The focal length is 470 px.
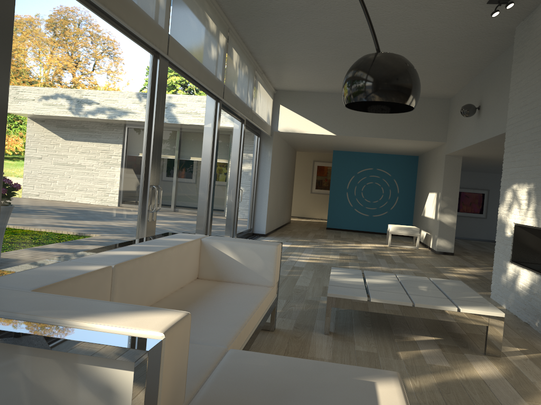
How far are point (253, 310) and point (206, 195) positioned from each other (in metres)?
3.34

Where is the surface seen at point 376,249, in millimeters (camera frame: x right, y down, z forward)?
(2055, 1034, 9088)

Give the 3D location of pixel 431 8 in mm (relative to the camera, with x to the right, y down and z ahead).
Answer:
(1682, -1973, 4899)

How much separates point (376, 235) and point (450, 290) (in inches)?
330

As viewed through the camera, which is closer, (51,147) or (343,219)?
(51,147)

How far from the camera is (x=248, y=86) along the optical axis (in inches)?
284

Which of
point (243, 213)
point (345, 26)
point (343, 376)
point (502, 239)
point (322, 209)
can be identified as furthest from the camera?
point (322, 209)

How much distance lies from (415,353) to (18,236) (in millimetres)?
2557

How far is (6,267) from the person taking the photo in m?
2.38

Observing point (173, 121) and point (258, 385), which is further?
point (173, 121)

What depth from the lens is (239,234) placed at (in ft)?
28.3

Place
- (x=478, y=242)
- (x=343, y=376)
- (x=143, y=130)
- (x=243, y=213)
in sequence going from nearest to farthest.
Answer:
(x=343, y=376)
(x=143, y=130)
(x=243, y=213)
(x=478, y=242)

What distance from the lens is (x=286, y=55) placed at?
7.07 m

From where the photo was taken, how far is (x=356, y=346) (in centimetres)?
321

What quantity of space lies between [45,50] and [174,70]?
190cm

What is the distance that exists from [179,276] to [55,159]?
1.00 metres

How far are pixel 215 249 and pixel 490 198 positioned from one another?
12085 millimetres

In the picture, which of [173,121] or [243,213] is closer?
[173,121]

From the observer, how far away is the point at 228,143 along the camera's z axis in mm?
6963

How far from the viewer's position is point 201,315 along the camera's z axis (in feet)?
7.73

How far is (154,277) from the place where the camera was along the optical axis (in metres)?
2.45

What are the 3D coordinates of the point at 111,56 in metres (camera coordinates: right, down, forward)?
(-1.10, -0.97, 3.23)

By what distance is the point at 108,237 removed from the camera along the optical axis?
11.2ft
